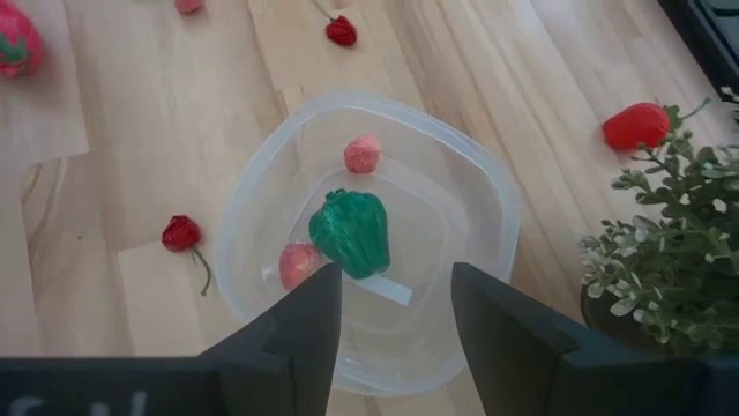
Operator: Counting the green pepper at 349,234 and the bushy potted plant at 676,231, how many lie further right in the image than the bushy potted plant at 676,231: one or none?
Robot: none
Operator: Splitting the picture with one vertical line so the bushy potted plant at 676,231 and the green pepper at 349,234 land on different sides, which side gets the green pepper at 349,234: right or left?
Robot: left
